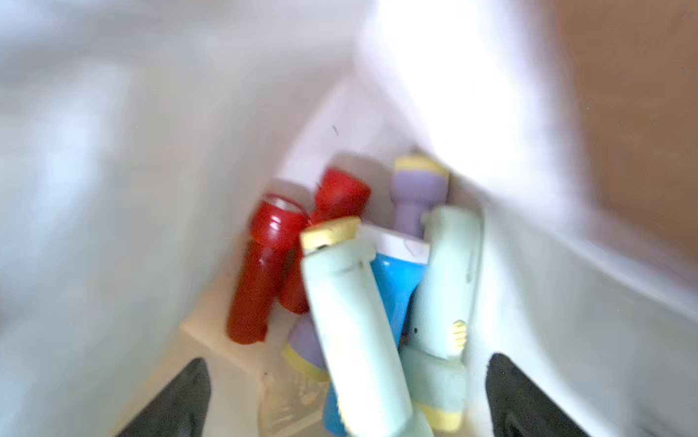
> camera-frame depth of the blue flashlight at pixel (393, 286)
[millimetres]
~196 millimetres
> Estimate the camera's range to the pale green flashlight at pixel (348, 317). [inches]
~6.7 inches
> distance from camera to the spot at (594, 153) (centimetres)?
~25.4 centimetres
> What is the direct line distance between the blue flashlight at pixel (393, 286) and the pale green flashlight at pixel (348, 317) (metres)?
~0.038 metres
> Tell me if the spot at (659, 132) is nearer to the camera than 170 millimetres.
no
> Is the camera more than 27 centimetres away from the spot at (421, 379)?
no
